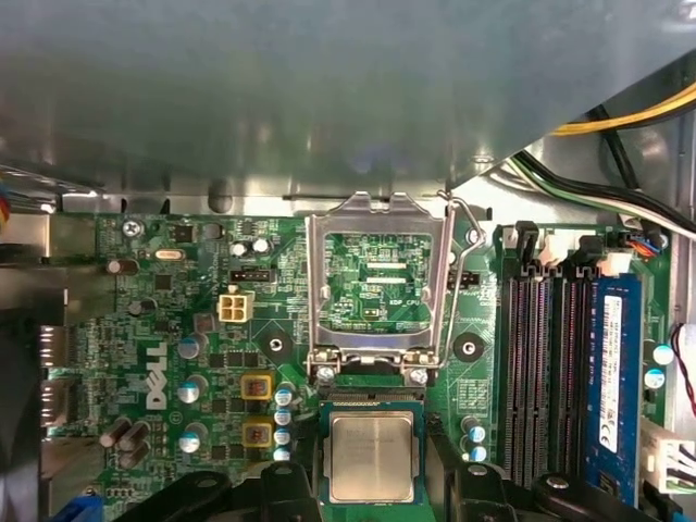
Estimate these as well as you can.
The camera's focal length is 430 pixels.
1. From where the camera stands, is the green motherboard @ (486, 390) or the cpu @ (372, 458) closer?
the cpu
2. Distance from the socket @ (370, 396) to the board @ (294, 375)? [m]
I'd say 0.032 metres.
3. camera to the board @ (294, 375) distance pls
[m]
Estimated at 0.168 metres.
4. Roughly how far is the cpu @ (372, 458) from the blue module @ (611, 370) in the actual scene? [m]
Somewhere around 0.088 metres.
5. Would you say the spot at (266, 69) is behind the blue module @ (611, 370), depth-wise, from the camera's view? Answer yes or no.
no
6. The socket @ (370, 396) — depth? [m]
0.155 metres.
